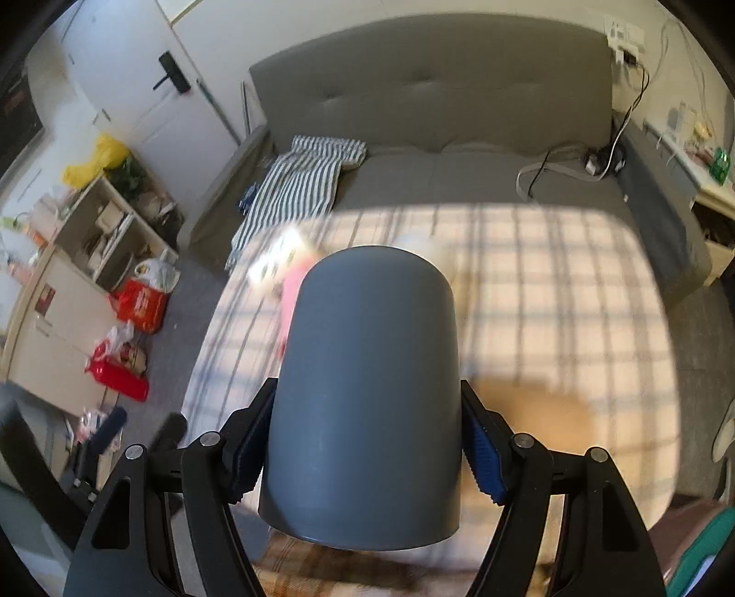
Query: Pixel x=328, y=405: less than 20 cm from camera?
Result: Yes
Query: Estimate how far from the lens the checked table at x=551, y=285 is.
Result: About 25.0 cm
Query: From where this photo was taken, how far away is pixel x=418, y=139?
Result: About 74.7 cm
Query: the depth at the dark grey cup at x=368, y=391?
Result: About 7.8 cm
